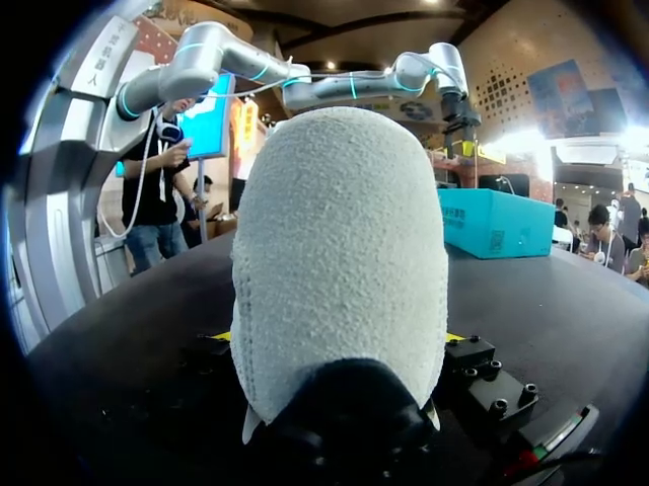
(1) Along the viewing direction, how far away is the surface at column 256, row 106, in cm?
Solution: 413.0 centimeters.
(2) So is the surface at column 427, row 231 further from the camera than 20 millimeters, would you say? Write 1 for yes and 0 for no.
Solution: 1
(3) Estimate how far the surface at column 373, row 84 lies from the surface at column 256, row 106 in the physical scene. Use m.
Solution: 5.174 meters.
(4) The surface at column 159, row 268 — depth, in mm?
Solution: 287 millimeters.
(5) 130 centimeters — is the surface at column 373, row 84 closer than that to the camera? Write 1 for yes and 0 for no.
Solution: 1
